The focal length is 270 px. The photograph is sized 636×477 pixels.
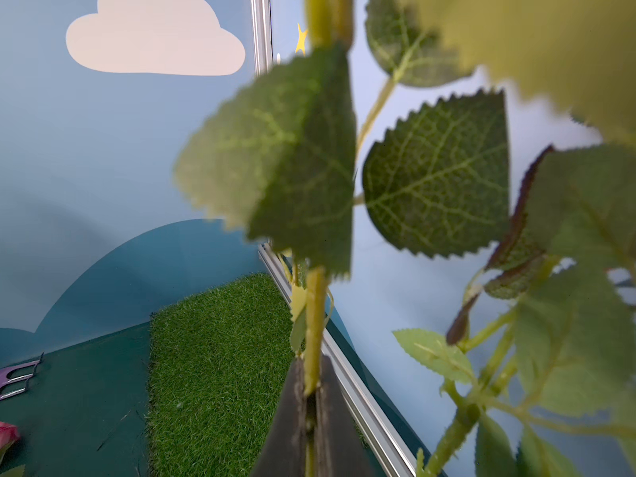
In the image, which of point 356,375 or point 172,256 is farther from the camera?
point 172,256

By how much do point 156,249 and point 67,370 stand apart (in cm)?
27.0

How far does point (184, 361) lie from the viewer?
54.2 cm

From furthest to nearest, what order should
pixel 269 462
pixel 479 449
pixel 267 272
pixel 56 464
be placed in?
pixel 267 272, pixel 56 464, pixel 479 449, pixel 269 462

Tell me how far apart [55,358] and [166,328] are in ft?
0.70

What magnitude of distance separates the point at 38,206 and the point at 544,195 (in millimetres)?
724

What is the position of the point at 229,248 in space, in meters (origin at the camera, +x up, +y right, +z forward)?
(-0.022, -0.234, 0.693)

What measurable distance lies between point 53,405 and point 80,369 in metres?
0.07

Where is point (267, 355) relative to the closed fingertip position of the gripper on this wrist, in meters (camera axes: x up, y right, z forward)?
(-0.178, -0.101, 0.463)

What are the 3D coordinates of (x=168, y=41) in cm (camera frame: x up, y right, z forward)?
(36.4, -29.7, 49.8)

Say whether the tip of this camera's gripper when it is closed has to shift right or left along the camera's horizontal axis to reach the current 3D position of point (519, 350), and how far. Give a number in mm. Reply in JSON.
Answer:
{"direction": "right", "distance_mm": 71}

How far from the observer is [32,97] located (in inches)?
16.84

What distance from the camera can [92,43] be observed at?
44.2cm

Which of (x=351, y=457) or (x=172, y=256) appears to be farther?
(x=172, y=256)

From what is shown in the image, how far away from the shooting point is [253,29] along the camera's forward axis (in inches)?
22.08

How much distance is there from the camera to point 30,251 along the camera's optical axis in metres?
0.50

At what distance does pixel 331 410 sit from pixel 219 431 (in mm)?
459

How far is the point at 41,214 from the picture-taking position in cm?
48.8

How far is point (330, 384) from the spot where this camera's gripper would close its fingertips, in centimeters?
1.5

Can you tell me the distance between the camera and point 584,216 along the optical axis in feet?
0.25

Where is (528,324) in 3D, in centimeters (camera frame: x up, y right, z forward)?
(-2.6, 6.9, 9.2)

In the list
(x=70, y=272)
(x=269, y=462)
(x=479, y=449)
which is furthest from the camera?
(x=70, y=272)

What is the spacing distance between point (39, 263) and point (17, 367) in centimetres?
20.0

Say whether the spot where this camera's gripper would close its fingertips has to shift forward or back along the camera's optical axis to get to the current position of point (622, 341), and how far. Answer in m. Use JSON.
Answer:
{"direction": "back", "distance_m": 0.023}

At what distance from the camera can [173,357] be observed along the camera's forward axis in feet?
1.81

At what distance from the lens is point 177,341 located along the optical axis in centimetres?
58.6

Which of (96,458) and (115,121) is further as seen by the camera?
(115,121)
